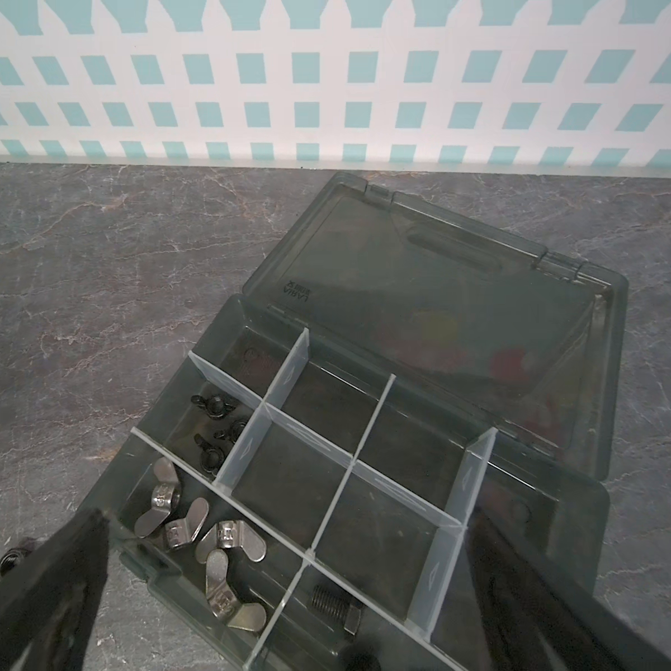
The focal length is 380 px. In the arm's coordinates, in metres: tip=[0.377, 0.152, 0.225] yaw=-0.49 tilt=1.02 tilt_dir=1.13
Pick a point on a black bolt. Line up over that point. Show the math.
Black bolt: at (334, 604)
Going straight down, the gripper lands at: (308, 560)
Gap right in the image ~ 0.015 m
Gap up in the image ~ -0.022 m
Image right, in the arm's axes = (cos(yaw), sin(yaw)) = (cos(-0.49), sin(-0.49)) = (0.882, -0.471)
Image up, in the arm's axes = (-sin(yaw), cos(yaw)) = (0.471, 0.882)
Move = gap right * image right + gap up * image up = 0.015 * (0.882, -0.471) + (-0.022) * (0.471, 0.882) = (0.003, -0.026) m
Goal = tip + move = (0.377, 0.152) + (0.003, -0.026) = (0.380, 0.126) m
Distance to move = sqrt(0.003**2 + (-0.026)**2) = 0.026 m
Lined up to begin with (within 0.02 m)? 0.026 >= 0.02, so no
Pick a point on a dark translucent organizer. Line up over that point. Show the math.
Dark translucent organizer: at (160, 572)
Going straight down, the gripper lands at: (308, 560)
Gap right in the image ~ -0.096 m
Gap up in the image ~ -0.007 m
Image right, in the arm's axes = (cos(yaw), sin(yaw)) = (cos(-0.49), sin(-0.49)) = (0.882, -0.471)
Image up, in the arm's axes = (-sin(yaw), cos(yaw)) = (0.471, 0.882)
Move = gap right * image right + gap up * image up = -0.096 * (0.882, -0.471) + (-0.007) * (0.471, 0.882) = (-0.088, 0.039) m
Goal = tip + move = (0.377, 0.152) + (-0.088, 0.039) = (0.289, 0.191) m
Distance to move = sqrt((-0.088)**2 + 0.039**2) = 0.096 m
Lined up to begin with (within 0.02 m)? 0.096 >= 0.02, so no
